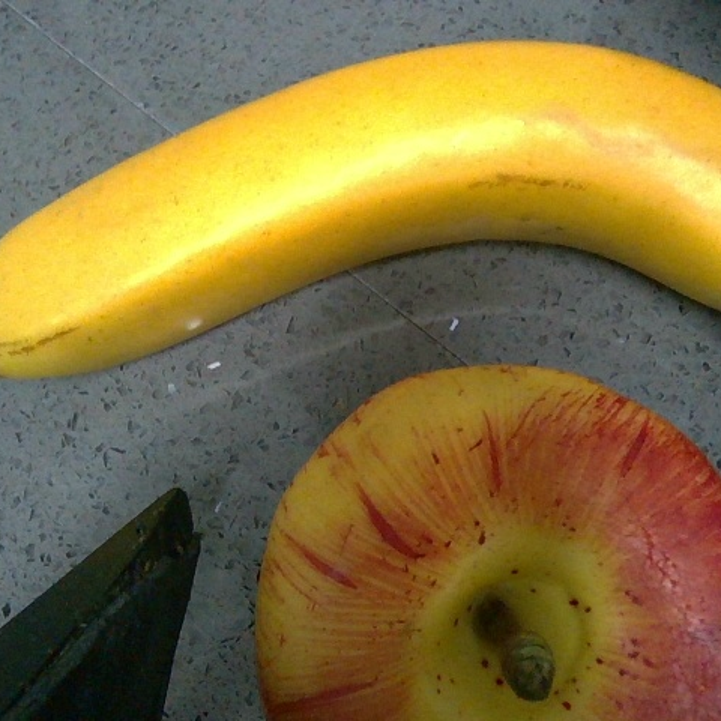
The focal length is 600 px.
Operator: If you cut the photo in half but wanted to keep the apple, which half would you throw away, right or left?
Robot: left
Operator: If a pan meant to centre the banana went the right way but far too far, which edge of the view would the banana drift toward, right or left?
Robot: left
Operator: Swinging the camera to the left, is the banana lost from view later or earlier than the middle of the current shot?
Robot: earlier
